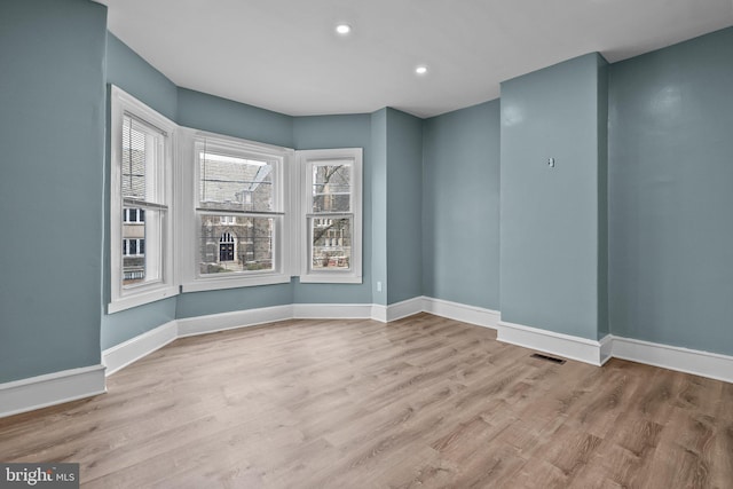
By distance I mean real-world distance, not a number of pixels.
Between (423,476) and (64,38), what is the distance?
3.61 m

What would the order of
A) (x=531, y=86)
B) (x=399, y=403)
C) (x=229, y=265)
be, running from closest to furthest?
(x=399, y=403), (x=531, y=86), (x=229, y=265)

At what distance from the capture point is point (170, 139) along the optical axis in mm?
3691

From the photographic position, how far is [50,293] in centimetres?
234

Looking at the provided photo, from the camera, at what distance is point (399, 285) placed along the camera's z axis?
4816mm

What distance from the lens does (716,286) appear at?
111 inches

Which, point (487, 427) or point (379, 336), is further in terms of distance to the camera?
point (379, 336)

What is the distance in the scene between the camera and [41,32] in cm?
229

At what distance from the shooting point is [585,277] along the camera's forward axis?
3.20 metres

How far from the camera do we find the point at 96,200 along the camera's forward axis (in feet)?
8.25

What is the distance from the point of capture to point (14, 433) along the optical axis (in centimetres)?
201

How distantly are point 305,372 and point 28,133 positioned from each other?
262 centimetres

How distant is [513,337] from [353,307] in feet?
6.85

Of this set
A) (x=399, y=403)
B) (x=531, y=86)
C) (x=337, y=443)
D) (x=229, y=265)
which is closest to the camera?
(x=337, y=443)

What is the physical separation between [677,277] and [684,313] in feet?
1.03

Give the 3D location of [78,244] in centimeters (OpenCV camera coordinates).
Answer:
(-209, 0, 245)

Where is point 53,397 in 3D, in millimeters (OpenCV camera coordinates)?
(-2174, 1065, 2334)

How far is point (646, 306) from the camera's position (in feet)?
10.3

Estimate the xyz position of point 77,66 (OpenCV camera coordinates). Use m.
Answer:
(-2.08, -1.28, 2.42)

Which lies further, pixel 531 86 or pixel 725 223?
pixel 531 86

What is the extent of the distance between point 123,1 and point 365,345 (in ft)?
11.7

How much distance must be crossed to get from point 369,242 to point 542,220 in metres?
2.22

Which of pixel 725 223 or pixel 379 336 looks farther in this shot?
pixel 379 336
